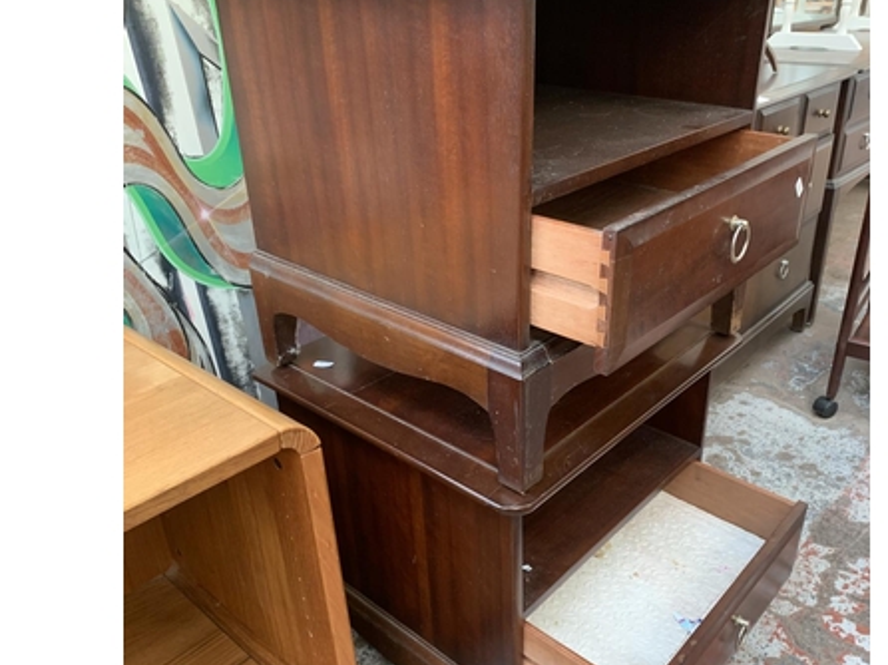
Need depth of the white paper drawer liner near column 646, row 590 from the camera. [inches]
73.1 in
